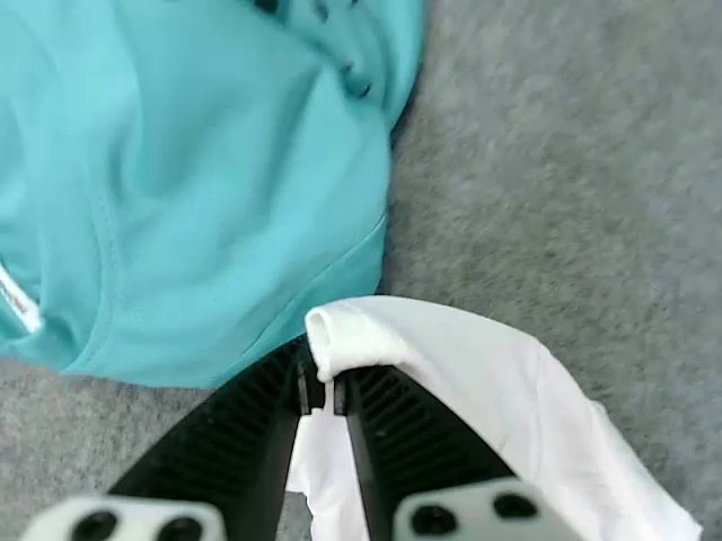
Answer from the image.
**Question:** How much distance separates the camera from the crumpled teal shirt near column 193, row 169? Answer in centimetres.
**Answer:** 17.1 centimetres.

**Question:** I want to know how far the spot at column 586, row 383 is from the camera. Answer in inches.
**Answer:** 10.6 inches.

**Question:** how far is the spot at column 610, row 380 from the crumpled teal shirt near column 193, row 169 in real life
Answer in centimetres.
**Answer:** 23.3 centimetres.

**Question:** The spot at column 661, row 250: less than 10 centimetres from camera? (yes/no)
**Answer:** No.

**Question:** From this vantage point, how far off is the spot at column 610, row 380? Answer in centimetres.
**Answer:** 27.0 centimetres.

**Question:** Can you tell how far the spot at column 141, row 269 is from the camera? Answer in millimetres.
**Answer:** 173 millimetres.

